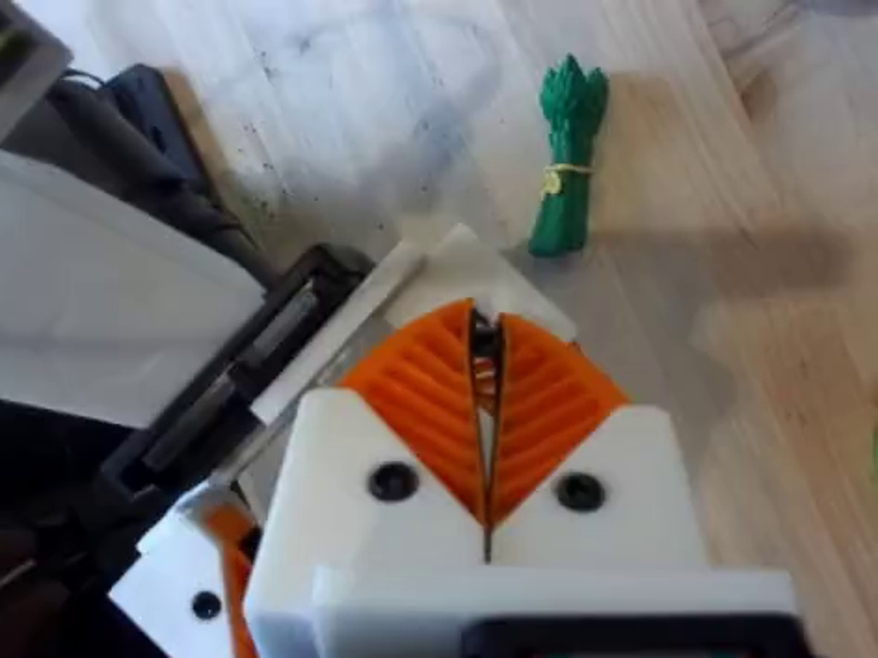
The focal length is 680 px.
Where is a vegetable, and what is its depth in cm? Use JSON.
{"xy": [572, 158], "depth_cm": 35.4}
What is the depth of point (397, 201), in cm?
39.2
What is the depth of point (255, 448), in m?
0.240
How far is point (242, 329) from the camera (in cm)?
20.5
